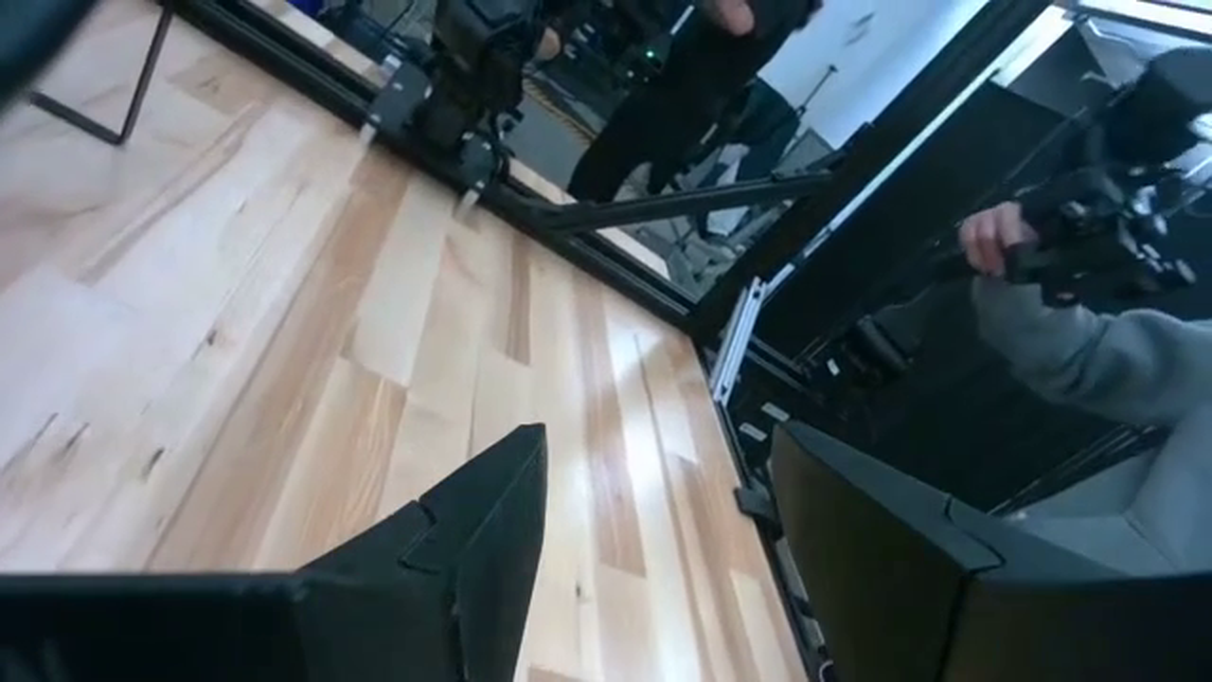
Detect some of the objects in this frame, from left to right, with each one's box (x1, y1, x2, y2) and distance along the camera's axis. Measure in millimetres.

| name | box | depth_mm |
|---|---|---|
| black wire stand | [28, 0, 174, 146] | 347 |
| black metal frame | [161, 0, 1049, 669] | 536 |
| silver metal bracket | [708, 278, 769, 407] | 704 |

